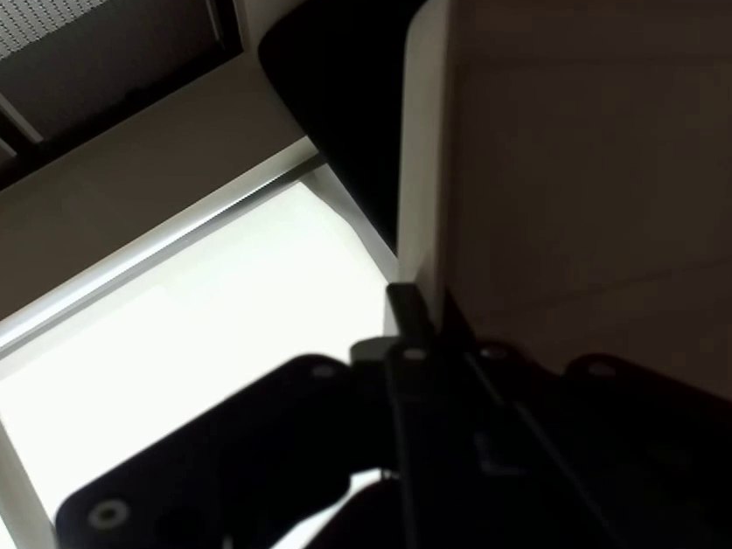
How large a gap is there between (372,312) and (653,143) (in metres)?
1.105

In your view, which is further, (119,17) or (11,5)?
(119,17)

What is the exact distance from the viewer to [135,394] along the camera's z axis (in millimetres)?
1244

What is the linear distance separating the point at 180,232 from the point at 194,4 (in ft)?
1.514

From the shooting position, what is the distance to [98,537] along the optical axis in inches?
3.10

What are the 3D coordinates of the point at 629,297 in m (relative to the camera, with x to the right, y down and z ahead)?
(0.096, 0.008, 0.249)

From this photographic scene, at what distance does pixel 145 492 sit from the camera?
3.42 inches

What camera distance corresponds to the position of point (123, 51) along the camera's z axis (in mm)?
1215

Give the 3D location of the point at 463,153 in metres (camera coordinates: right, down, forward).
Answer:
(0.030, -0.038, 0.204)

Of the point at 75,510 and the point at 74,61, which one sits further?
the point at 74,61

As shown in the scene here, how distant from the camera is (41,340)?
1.251 meters

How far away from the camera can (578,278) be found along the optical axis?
0.777ft

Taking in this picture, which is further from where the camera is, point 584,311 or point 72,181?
point 72,181

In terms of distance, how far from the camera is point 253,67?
4.634 feet

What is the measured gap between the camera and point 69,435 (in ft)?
3.980

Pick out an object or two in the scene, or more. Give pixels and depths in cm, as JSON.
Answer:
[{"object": "carton box", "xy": [421, 166], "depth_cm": 16.2}]

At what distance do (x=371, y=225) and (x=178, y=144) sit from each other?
0.445 m

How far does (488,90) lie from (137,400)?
119.2 cm
